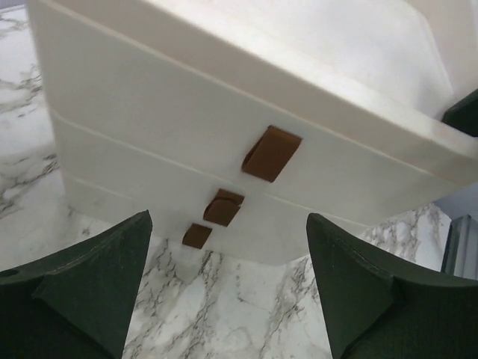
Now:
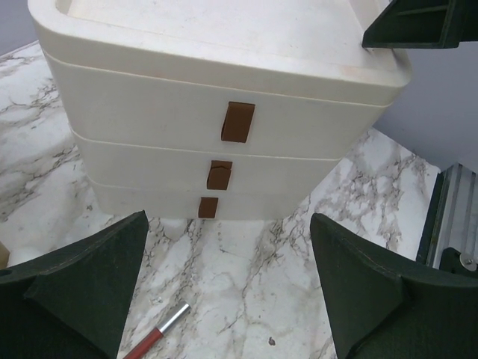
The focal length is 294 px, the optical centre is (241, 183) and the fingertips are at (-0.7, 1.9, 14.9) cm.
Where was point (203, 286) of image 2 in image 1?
[217, 343]
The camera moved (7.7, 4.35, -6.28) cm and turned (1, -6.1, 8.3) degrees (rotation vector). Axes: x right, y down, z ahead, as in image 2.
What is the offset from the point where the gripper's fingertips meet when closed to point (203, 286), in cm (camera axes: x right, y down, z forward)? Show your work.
In image 1: (217, 343)
Lens distortion: small
Without the rotation = (217, 343) rotated by (-1, 6.1, -8.3) degrees = (272, 349)
Shift in x = 272 - 203 = 69 px
Pixels from centre = 272 - 241 = 31 px
Depth = (focal length * move right - pixels from centre * move ahead) / shift = (294 * 7.7 - 31 * (-6.28)) / 69 = (2263.8 - (-194.68)) / 69 = 2458.48 / 69 = 35.6 cm
Right of the camera = (x - centre x) * depth / focal length = (203 - 241) * 35.6 / 294 = -4.6 cm
Down from the camera = (y - centre y) * depth / focal length = (286 - 183) * 35.6 / 294 = 12.5 cm
From the fingertips = (right, down, depth) - fingertips = (-4.6, 12.5, 35.6) - (-0.7, 1.9, 14.9) = (-3.9, 10.6, 20.7) cm
Would the fingertips close on that exact spot? no
